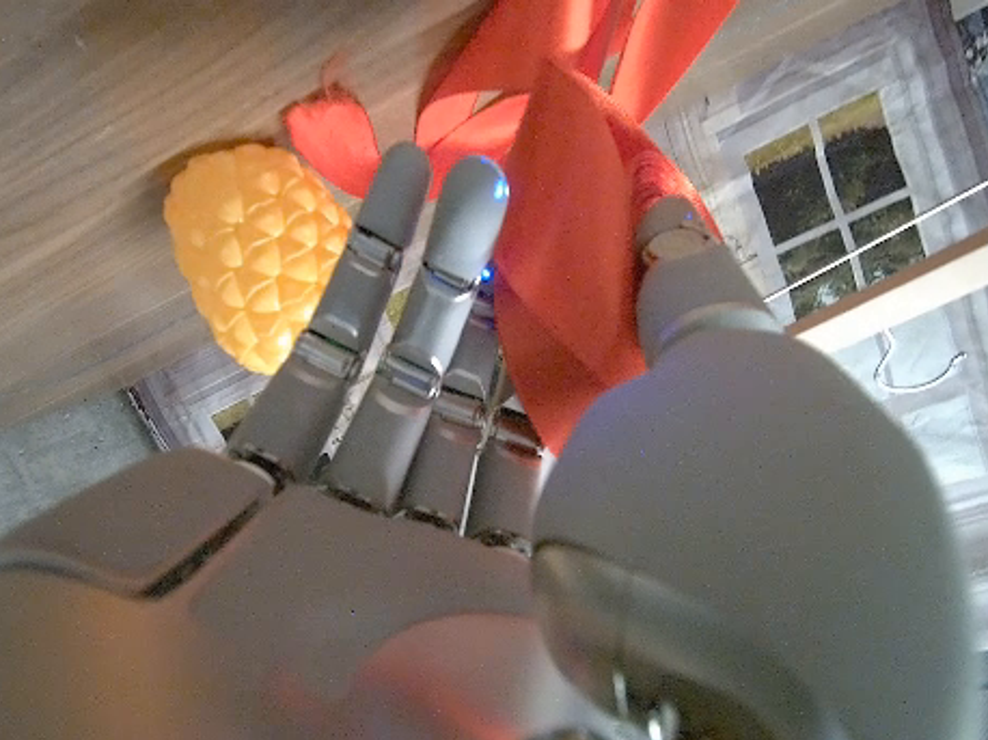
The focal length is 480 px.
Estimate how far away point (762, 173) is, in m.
0.640
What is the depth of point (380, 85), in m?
0.226
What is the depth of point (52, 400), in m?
0.633
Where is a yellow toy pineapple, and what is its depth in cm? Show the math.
Pixel: (255, 216)
Endpoints: (194, 304), (317, 180)
Size in the image = sqrt((317 - 194)^2 + (304 - 180)^2) = 175 px
Real size ≈ 7.9 cm
Distance = focal length * real size / size in the image = 480 * 7.9 / 175 = 21.7 cm
